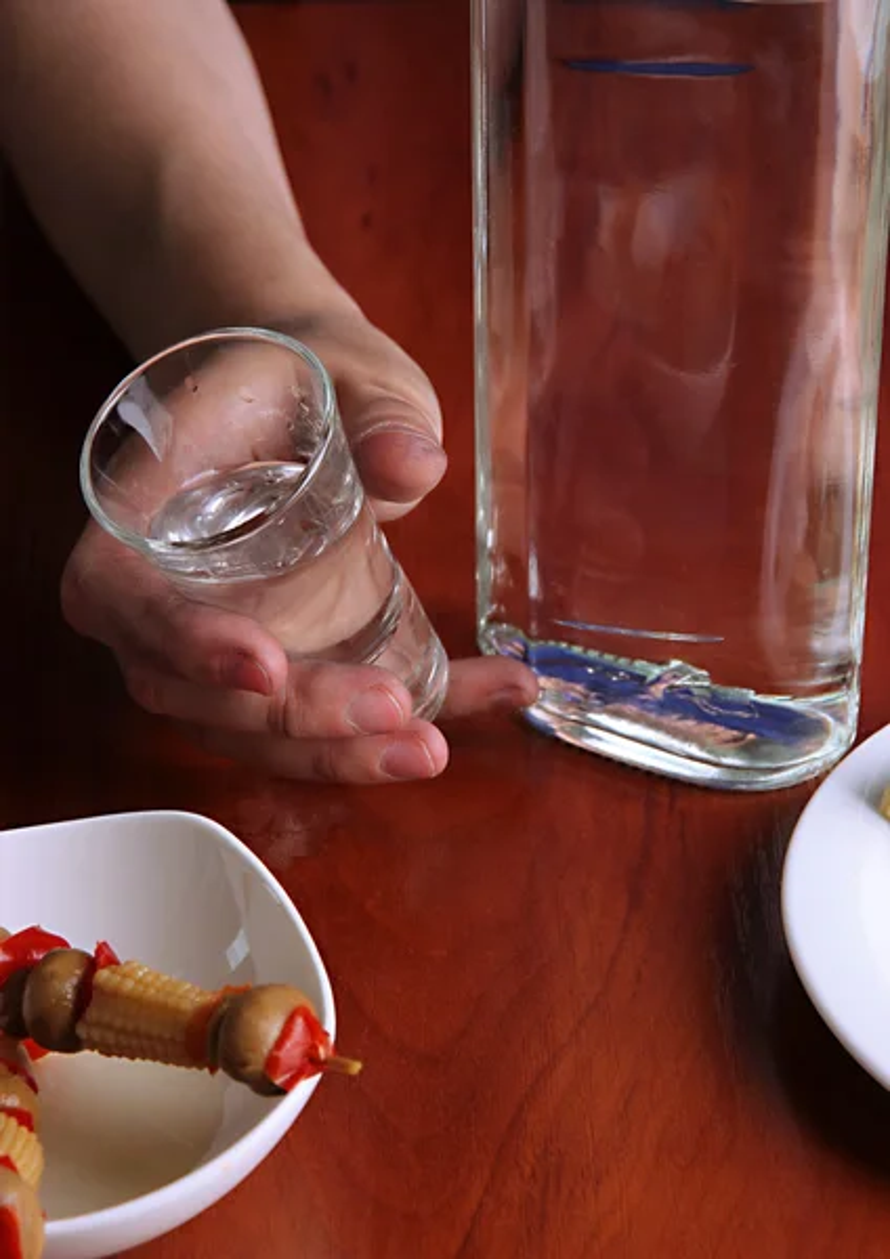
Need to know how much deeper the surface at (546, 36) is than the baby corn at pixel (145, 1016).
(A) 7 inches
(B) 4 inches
B
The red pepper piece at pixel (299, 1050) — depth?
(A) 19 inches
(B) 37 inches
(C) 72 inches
A
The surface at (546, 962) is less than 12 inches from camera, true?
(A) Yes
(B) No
B
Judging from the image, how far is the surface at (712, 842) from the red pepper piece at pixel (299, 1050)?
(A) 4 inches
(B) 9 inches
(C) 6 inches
C
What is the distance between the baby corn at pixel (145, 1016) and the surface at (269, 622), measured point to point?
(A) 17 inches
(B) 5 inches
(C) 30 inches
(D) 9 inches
B
